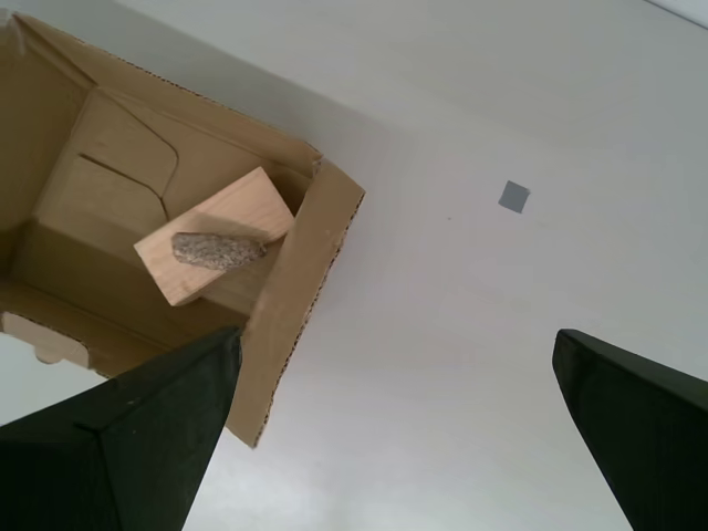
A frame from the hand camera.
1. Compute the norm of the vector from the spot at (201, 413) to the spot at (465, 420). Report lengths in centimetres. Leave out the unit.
37.6
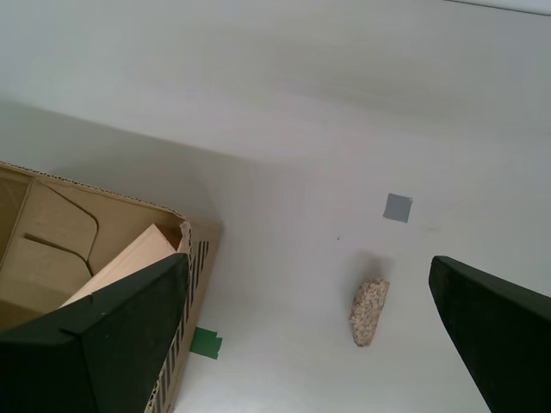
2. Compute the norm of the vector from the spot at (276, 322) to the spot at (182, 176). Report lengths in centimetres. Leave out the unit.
18.6
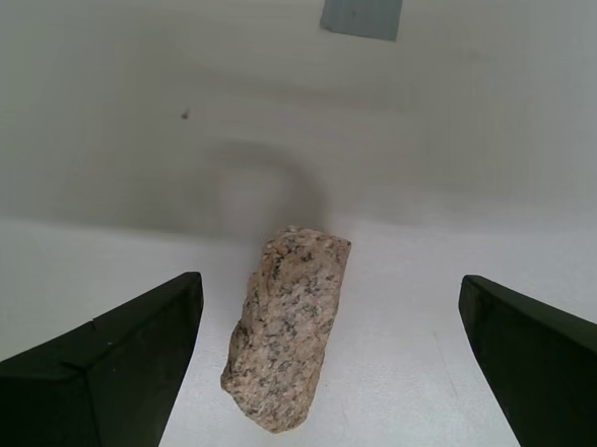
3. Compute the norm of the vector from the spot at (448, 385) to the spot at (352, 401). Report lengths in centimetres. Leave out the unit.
3.6
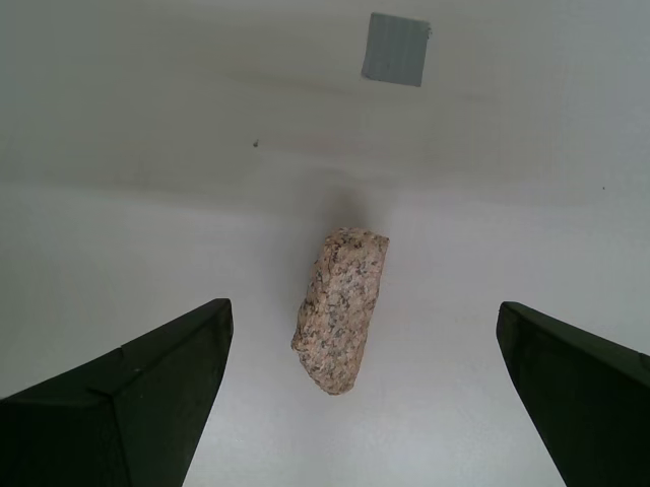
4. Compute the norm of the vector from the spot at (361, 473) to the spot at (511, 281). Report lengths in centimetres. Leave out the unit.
11.1
